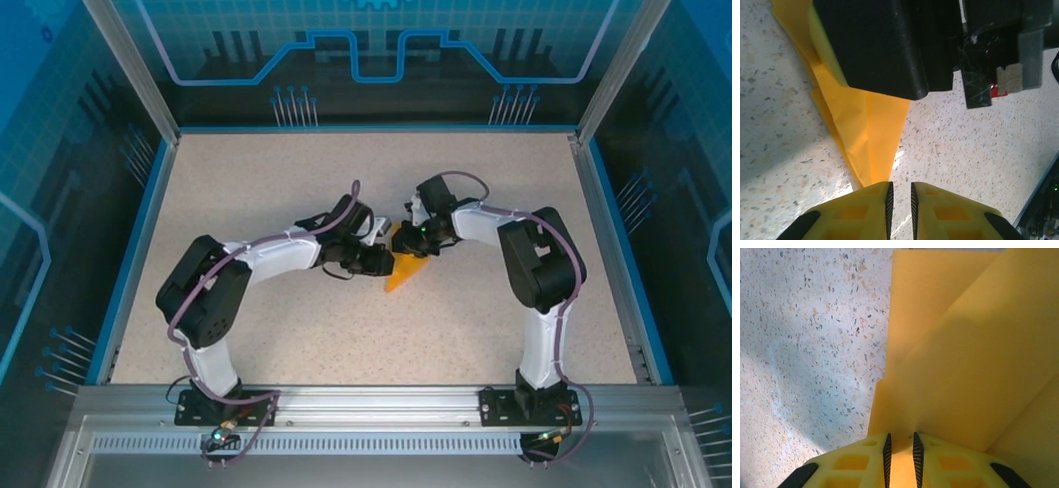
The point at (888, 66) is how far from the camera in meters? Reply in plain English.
Measured from the camera, the point at (888, 66) is 0.078 meters away.
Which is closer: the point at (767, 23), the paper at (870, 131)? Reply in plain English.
Looking at the point at (767, 23) and the paper at (870, 131), what sits nearer the lens is the point at (767, 23).
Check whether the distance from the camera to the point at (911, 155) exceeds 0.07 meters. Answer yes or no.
yes
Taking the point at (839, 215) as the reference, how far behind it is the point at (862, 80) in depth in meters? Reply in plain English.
The point at (862, 80) is farther from the camera than the point at (839, 215) by 0.022 meters.
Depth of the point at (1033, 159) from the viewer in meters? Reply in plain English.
The camera sees the point at (1033, 159) at a depth of 0.321 meters.
